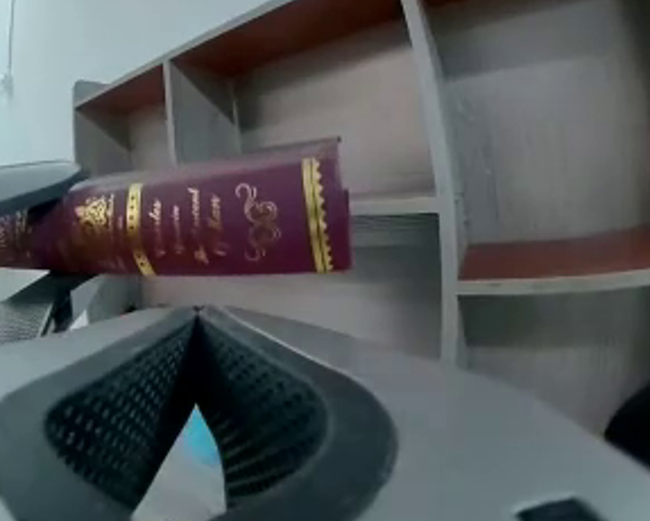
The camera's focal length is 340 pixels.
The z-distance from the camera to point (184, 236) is 13.1 cm.
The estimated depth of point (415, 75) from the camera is 36.9 cm.
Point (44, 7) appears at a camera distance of 68.4 cm.
